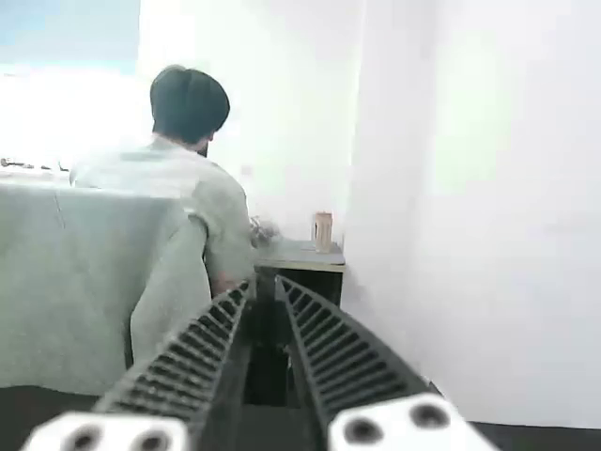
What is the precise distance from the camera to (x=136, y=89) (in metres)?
2.02

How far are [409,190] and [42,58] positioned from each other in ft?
6.12

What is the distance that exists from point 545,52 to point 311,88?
37.46 inches

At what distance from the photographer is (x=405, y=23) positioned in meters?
1.41

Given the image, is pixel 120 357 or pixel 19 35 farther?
pixel 19 35

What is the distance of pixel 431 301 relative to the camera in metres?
1.37

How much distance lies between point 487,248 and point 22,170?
208.1cm

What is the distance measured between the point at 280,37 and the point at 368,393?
1.88 metres

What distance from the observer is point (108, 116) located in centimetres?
205.1

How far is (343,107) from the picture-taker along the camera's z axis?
5.736 ft

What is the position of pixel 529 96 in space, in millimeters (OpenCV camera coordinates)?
(559, -293, 1023)

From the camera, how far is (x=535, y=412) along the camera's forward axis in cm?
98.7

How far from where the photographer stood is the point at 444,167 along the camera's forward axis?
1.31m

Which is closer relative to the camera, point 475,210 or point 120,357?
point 120,357

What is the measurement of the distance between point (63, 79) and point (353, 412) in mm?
2399

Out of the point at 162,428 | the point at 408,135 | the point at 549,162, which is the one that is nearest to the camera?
the point at 162,428

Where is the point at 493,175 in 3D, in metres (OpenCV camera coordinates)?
(0.520, -0.114, 1.121)

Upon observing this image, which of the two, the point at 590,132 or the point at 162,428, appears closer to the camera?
the point at 162,428

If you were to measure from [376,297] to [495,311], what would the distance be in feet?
1.51

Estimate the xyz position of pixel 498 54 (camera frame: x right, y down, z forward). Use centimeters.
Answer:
(52.9, -43.0, 111.7)

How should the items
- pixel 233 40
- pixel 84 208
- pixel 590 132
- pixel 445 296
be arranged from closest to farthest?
pixel 84 208 < pixel 590 132 < pixel 445 296 < pixel 233 40

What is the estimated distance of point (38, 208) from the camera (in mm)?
640

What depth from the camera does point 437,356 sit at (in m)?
1.35
